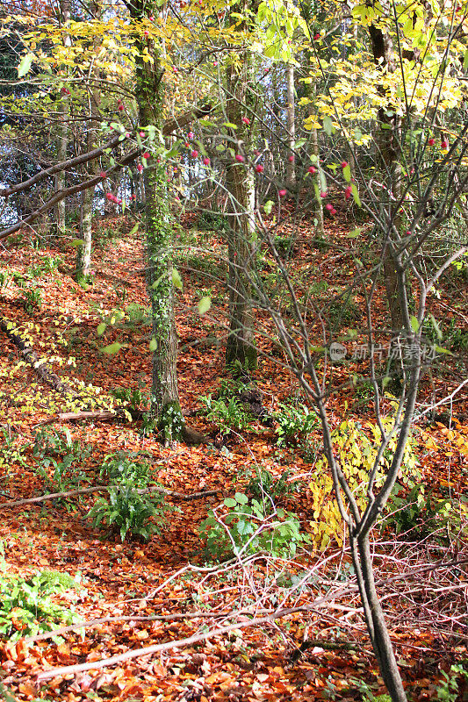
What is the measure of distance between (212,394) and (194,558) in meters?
3.34

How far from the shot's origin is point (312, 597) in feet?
9.87

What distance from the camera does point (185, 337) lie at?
29.6ft

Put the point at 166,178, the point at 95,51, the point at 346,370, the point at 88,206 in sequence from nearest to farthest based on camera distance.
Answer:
the point at 166,178 → the point at 95,51 → the point at 346,370 → the point at 88,206

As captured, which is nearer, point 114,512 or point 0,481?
point 114,512

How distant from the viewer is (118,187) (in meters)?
14.4

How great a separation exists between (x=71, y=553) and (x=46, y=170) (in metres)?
3.80

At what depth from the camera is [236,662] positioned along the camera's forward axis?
8.18ft

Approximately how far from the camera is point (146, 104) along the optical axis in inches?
220

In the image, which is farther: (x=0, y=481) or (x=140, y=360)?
(x=140, y=360)

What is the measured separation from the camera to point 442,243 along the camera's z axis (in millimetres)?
7734

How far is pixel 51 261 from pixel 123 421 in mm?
5659

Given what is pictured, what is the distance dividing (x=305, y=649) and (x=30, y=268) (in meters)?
9.54

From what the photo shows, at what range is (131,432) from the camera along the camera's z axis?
6012mm

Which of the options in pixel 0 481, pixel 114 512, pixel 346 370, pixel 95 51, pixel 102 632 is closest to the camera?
pixel 102 632

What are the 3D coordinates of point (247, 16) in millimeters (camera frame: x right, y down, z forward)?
(145, -3677, 5414)

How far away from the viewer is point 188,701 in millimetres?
2197

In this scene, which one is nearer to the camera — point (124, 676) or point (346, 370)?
point (124, 676)

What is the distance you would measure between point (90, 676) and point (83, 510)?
2.32m

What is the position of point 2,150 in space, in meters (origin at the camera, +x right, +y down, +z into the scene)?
(-5.15, -4.46, 10.95)

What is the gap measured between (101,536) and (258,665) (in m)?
1.97

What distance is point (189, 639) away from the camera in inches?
98.3

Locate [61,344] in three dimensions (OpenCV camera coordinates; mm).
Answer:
(-2953, -112, 8422)
